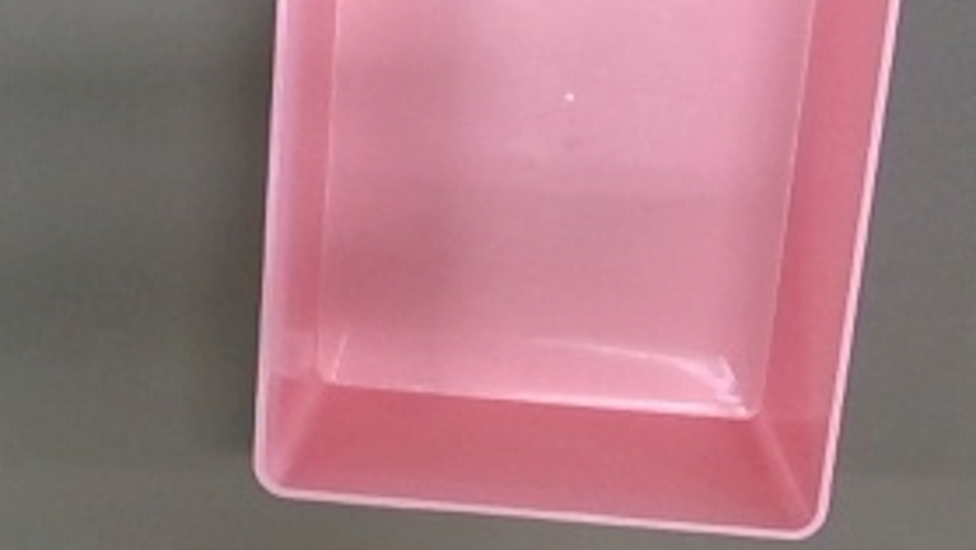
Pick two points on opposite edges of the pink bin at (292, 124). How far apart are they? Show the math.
True span ≈ 24.6 cm
Opposite edges: (272, 99), (876, 149)
Span in the image = √((876 - 272)² + (149 - 99)²) = 606 px
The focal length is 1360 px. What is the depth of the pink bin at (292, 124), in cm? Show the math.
Distance from the camera = focal length · true span / span in the image = 1360 · 24.6 / 606 = 55.2 cm
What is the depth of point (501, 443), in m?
0.62
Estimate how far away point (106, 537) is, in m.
0.68
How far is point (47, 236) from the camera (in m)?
0.65
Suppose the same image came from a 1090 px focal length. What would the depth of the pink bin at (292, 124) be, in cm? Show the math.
Distance from the camera = focal length · true span / span in the image = 1090 · 24.6 / 606 = 44.2 cm
